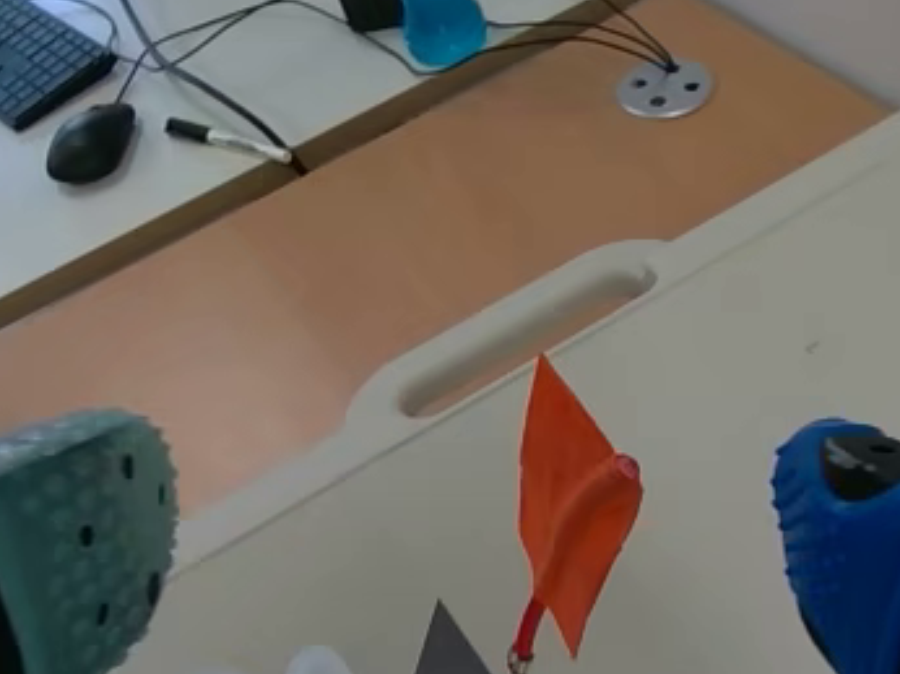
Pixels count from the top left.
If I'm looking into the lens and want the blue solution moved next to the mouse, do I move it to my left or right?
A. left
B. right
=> B.
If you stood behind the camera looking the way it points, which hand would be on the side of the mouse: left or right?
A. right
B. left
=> B.
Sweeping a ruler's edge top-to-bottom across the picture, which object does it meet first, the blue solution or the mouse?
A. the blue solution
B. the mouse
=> A.
